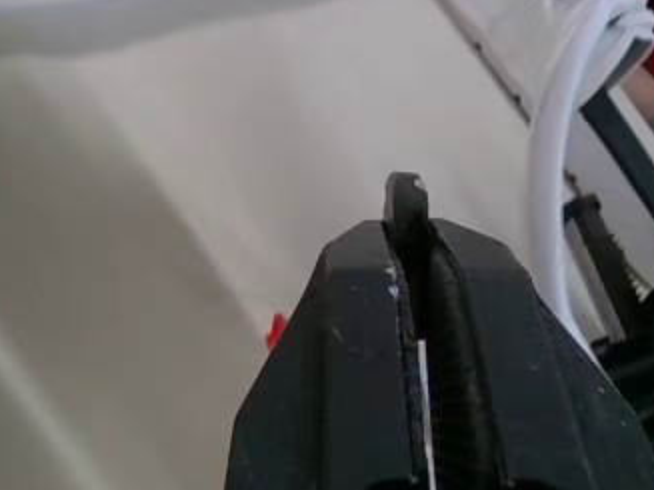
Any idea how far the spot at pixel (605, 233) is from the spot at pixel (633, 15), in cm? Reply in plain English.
The direct distance between the spot at pixel (605, 233) and the spot at pixel (633, 15) works out to 19.2 cm.
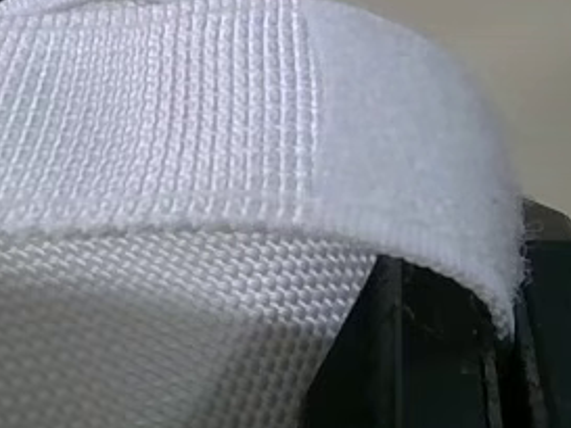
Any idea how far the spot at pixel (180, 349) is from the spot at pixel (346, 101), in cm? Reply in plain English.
The direct distance between the spot at pixel (180, 349) and the spot at pixel (346, 101) works out to 3.8 cm.
